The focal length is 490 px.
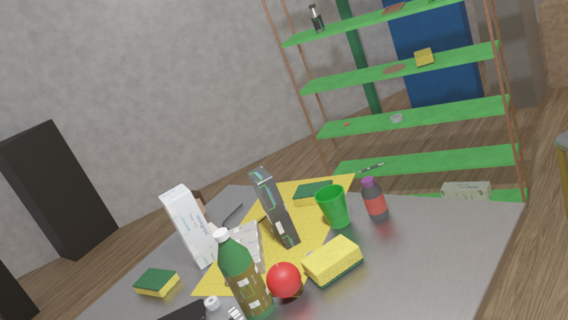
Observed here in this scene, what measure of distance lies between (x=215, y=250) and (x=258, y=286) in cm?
29.4

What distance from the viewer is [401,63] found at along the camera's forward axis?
6.980ft

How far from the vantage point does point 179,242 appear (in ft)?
4.567

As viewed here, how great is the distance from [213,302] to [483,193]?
1.610 metres

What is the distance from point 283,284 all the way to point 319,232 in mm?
231

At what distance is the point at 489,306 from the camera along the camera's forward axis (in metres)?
1.768

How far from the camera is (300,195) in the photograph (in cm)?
130.3

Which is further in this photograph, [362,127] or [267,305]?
[362,127]

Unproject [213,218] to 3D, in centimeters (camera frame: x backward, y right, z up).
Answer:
(-144.6, -21.0, -17.4)

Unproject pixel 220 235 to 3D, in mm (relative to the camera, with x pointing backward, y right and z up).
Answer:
(-919, -120, -143)

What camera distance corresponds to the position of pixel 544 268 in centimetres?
182.7

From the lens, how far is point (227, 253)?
92.7cm

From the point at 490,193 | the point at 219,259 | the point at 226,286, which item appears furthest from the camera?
the point at 490,193

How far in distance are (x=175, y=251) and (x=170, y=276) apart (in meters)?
0.162

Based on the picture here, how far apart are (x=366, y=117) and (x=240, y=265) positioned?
1604 millimetres

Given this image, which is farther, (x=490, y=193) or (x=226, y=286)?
(x=490, y=193)

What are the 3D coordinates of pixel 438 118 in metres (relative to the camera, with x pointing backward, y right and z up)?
(-2.095, 0.668, 0.179)

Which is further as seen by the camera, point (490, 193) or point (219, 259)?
point (490, 193)

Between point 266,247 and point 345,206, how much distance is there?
225mm

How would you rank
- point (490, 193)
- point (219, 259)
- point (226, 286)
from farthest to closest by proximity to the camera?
1. point (490, 193)
2. point (226, 286)
3. point (219, 259)

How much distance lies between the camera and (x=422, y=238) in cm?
101.9

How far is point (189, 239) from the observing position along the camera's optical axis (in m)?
1.190

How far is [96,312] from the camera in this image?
1236mm
